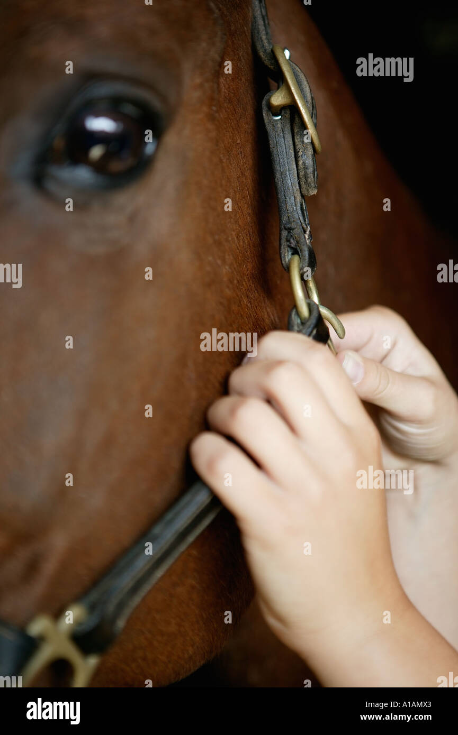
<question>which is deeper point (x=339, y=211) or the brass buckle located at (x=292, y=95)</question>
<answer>point (x=339, y=211)</answer>
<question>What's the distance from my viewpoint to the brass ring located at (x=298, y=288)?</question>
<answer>40.0 centimetres</answer>
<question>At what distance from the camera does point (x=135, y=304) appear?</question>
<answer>37.3 centimetres</answer>
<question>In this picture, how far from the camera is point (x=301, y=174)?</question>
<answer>42.8 centimetres</answer>
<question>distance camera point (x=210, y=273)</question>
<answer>39.8 centimetres</answer>
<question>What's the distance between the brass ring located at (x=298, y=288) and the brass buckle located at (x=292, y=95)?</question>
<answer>8.4 centimetres</answer>
